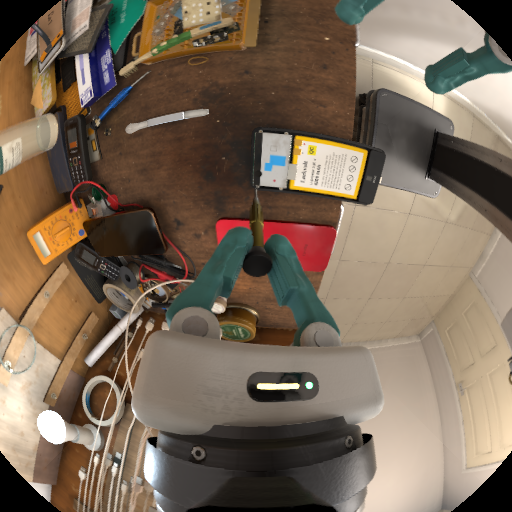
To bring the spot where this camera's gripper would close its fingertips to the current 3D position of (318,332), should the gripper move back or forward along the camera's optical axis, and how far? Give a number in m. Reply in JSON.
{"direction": "back", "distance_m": 0.051}

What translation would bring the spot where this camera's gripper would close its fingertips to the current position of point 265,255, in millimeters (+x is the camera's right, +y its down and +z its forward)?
(5, 7, -20)

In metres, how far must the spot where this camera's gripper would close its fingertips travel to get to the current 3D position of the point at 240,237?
0.020

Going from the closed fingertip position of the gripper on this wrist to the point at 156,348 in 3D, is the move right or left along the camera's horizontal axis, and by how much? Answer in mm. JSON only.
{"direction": "left", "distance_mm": 25}

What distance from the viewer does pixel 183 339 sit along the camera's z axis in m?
0.044

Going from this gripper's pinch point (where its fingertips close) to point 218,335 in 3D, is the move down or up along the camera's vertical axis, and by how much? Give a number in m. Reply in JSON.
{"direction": "down", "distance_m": 0.034}

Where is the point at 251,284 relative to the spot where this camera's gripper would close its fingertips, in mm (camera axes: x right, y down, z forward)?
(-8, 54, 196)

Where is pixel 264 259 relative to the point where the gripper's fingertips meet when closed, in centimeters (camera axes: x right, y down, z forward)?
(0.4, 0.9, -2.0)

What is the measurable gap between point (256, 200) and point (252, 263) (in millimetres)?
83

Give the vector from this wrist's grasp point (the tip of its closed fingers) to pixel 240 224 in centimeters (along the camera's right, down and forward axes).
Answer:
(-2.0, -3.2, 11.8)

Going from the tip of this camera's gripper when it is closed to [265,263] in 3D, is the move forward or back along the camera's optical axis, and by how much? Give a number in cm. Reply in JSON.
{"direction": "back", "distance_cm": 1.8}

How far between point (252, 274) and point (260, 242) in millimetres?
21

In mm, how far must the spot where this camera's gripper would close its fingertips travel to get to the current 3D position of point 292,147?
126

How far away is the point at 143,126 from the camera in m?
0.169

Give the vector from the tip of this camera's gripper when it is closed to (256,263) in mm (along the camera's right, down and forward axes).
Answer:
(0, 11, -18)

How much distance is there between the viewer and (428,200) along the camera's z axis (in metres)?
0.841

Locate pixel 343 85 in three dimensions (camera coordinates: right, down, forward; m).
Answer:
(0.089, -0.173, 0.128)

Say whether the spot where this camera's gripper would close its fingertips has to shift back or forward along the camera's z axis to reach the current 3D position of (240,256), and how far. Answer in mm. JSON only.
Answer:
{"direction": "back", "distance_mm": 25}

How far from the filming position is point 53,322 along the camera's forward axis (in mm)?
210
